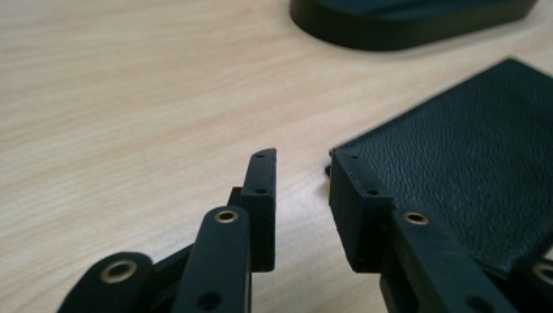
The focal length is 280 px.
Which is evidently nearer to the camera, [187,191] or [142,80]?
[187,191]

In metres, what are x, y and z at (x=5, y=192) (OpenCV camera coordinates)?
(-0.165, 0.022, 0.172)

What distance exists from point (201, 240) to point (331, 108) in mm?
182

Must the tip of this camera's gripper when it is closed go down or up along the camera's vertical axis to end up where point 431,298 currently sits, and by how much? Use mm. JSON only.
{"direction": "down", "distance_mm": 19}

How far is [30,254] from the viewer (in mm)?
150

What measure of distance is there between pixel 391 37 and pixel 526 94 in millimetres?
118

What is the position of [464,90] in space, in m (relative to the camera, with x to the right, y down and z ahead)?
(0.153, -0.054, 0.228)

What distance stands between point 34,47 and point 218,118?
0.20 m

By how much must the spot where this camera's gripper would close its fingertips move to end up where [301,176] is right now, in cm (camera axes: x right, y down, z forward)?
(0.7, 0.6, 7.2)

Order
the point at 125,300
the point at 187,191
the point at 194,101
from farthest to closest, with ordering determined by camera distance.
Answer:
the point at 194,101
the point at 187,191
the point at 125,300

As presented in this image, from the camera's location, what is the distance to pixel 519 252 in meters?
0.15

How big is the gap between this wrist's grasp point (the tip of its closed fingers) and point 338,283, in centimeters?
7.1

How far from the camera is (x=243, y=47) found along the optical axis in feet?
0.89

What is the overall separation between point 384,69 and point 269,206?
22.7cm

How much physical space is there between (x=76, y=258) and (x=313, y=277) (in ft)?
0.42

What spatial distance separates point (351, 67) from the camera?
259 millimetres

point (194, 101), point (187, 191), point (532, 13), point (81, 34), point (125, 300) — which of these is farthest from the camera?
point (532, 13)

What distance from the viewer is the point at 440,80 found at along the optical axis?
9.89 inches

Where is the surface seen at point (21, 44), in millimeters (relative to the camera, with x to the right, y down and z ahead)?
(-240, -105, 265)

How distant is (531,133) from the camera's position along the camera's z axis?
201 mm

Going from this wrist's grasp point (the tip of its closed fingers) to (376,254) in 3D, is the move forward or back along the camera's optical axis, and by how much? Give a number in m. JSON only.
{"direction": "back", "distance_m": 0.032}

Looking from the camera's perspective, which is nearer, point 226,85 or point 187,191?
point 187,191

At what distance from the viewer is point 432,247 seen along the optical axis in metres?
0.06

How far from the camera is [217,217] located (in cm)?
7.1

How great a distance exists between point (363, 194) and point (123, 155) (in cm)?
17.1

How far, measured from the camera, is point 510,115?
8.35 inches

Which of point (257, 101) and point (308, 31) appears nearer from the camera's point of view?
point (257, 101)
